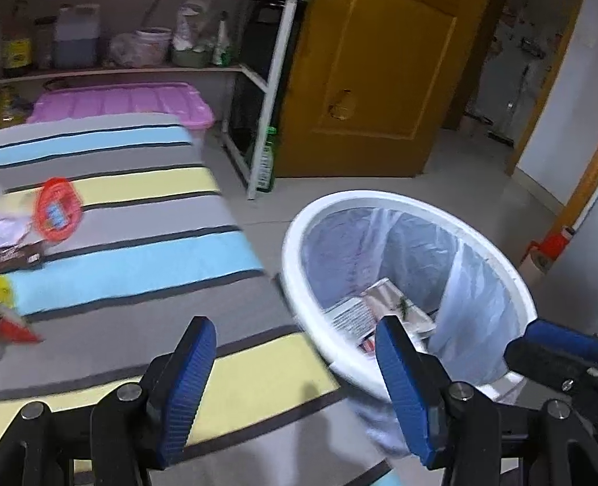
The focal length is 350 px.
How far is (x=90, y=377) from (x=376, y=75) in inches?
52.37

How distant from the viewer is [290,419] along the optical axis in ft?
0.559

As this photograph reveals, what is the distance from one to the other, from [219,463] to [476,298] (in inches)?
12.16

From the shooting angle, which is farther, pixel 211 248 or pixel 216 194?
pixel 216 194

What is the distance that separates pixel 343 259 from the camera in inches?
14.71

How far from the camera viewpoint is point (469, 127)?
2.791 m

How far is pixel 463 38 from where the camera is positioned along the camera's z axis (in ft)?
3.972

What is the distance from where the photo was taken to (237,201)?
3.895ft

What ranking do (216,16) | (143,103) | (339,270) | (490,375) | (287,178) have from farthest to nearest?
(287,178) > (216,16) > (143,103) > (339,270) > (490,375)

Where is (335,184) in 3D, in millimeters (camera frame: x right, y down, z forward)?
(150, -241, 1434)

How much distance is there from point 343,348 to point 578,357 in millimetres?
136

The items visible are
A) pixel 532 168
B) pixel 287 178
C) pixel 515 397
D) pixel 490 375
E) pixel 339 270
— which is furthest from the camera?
pixel 532 168

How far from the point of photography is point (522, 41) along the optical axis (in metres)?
2.491

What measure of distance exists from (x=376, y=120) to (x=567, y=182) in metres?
1.625

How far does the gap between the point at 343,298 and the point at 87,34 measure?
1096 mm

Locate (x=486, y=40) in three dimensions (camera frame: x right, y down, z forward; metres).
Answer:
(1.595, -1.695, 2.282)

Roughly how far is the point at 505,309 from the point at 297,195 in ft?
3.428

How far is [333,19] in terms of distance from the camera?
3.228 ft

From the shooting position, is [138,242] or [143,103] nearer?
[138,242]

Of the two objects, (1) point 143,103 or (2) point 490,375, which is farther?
(1) point 143,103

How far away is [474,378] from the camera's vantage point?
0.280m

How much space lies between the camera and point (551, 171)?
6.419ft

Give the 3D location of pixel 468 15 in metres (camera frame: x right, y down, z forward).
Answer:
(0.727, -0.965, 1.130)
